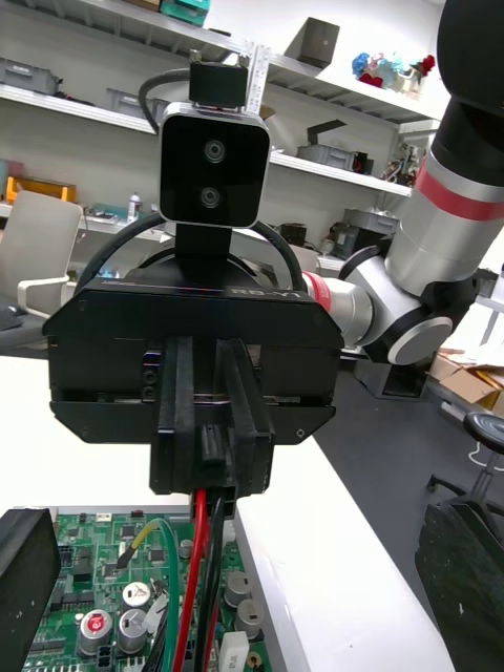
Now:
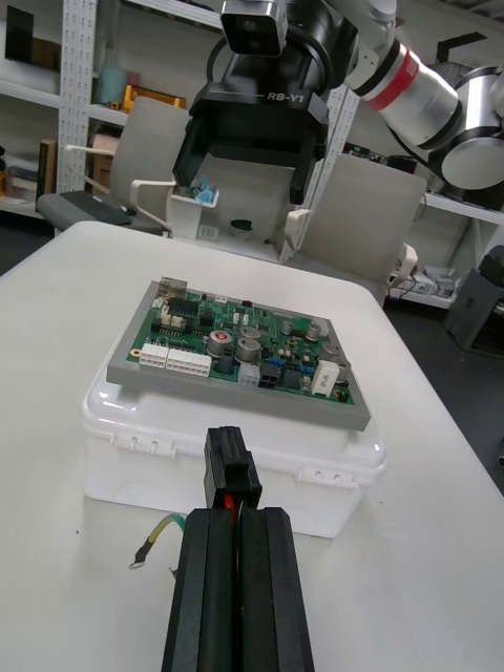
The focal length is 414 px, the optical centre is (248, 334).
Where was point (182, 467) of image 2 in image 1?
out of view
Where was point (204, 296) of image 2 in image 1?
[82, 518]
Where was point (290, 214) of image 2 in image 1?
hidden
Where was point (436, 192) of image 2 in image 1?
[327, 254]
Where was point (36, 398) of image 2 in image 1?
out of view
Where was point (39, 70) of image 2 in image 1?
out of view
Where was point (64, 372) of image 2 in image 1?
out of view
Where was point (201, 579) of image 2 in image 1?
on the gripper
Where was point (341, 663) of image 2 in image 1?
out of view
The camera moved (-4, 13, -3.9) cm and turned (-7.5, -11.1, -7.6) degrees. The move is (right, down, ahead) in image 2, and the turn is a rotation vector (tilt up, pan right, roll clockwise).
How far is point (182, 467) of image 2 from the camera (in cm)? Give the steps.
In image 1: out of view, so can't triangulate
Depth ≈ 32.6 cm
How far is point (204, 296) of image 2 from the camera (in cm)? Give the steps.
In image 1: (82, 518)
Lens distortion: small
Without the rotation = (82, 518) rotated by (7.5, 11.1, 7.6) degrees = (157, 432)
Parallax in y = 432 - 296 = 136 px
Pixels from centre = 432 - 334 = 98 px
Depth = (focal length × move down - pixels from centre × move ahead) / parallax = (414 × 13 - 98 × (-3.9)) / 136 = (5382 - (-382.2)) / 136 = 5764.2 / 136 = 42.4 cm
